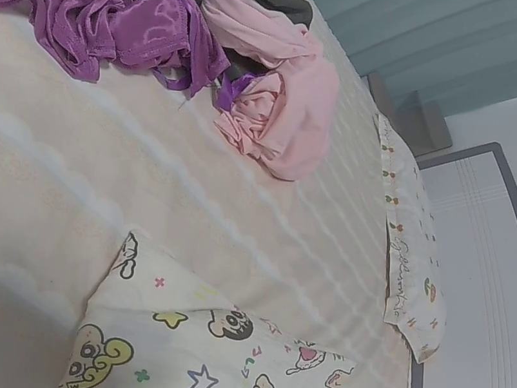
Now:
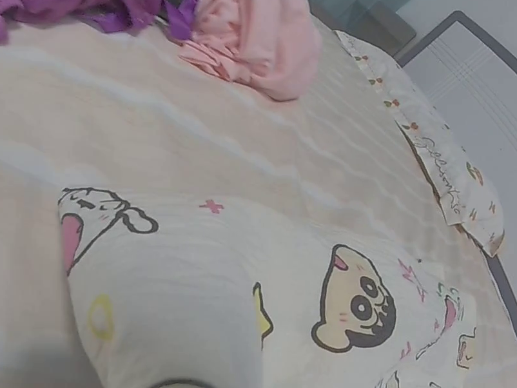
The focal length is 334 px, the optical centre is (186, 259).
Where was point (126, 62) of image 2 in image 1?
[170, 122]
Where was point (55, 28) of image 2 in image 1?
[133, 76]
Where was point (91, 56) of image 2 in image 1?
[148, 111]
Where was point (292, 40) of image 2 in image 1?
[304, 143]
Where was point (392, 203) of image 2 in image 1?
[331, 288]
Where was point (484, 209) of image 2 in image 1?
[424, 322]
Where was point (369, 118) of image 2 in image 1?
[359, 208]
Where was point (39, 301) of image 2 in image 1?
[60, 277]
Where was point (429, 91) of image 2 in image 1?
[435, 200]
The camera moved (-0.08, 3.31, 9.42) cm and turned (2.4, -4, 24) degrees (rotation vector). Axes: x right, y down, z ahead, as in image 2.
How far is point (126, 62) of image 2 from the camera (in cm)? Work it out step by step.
Match in image 1: (170, 122)
Lens distortion: too large to triangulate
Depth by eye ≈ 20.5 cm
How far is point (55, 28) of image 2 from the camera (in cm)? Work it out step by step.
Match in image 1: (133, 76)
Lens distortion: too large to triangulate
Depth by eye ≈ 18.4 cm
